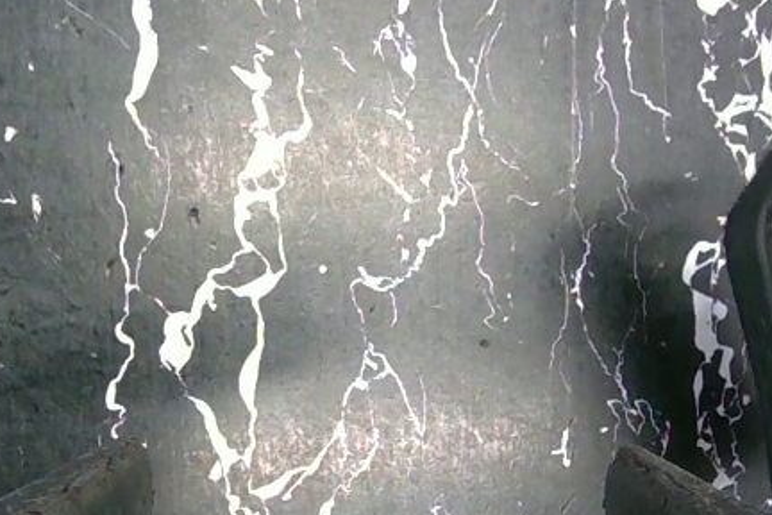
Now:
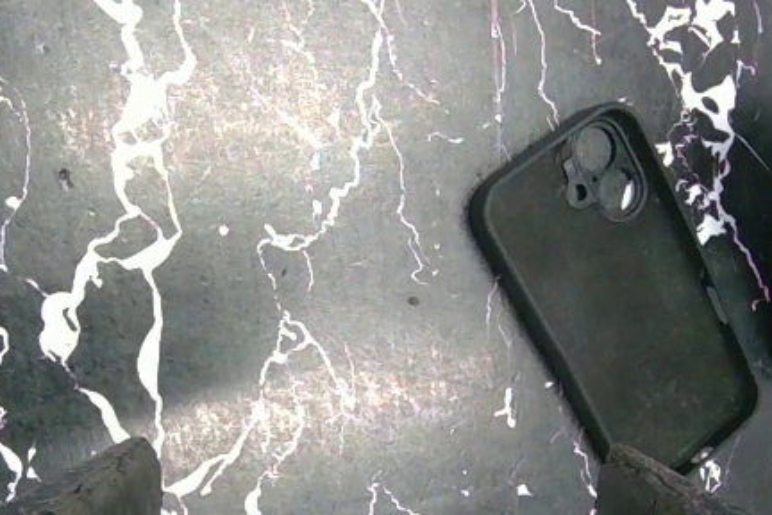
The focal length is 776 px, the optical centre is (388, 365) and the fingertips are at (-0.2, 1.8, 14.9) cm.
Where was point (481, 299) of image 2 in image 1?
[546, 347]
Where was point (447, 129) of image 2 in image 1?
[525, 193]
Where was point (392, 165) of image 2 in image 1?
[474, 221]
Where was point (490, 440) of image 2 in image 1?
[545, 477]
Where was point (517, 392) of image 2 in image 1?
[573, 434]
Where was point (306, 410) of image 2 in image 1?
[381, 433]
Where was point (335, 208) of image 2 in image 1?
[420, 256]
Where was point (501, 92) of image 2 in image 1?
[576, 162]
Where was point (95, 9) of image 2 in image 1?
[233, 77]
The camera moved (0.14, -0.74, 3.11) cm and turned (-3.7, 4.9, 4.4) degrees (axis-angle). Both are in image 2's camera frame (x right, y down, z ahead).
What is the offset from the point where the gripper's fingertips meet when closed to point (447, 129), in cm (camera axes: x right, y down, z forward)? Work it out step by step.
Same point in image 1: (525, 193)
Lens distortion: small
Corrected for the turn = (525, 193) rotated by (3.7, -4.9, -4.4) degrees = (444, 134)
Disparity in y = 134 - 129 = 5 px, too small to triangulate
Depth ≈ 26.8 cm
Right of the camera = (x - centre x) × depth / focal length = (447 - 388) × 26.8 / 776 = 2.0 cm
Down from the camera = (y - centre y) × depth / focal length = (129 - 365) × 26.8 / 776 = -8.2 cm
Offset = (right, down, depth) - fingertips = (2.0, -8.2, 26.8) - (-0.2, 1.8, 14.9) = (2.2, -10.0, 11.9) cm
Between the fingers? no
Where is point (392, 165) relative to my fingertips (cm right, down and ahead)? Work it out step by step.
Same point in image 1: (474, 221)
Lens distortion: small
Corrected for the turn = (474, 221) rotated by (3.7, -4.9, -4.4) degrees = (395, 166)
Disparity in x = 395 - 392 = 3 px, too small to triangulate
Depth ≈ 26.2 cm
Right of the camera = (x - centre x) × depth / focal length = (392 - 388) × 26.2 / 776 = 0.1 cm
Down from the camera = (y - centre y) × depth / focal length = (165 - 365) × 26.2 / 776 = -6.8 cm
Offset = (right, down, depth) - fingertips = (0.1, -6.8, 26.2) - (-0.2, 1.8, 14.9) = (0.3, -8.6, 11.3) cm
Between the fingers? no
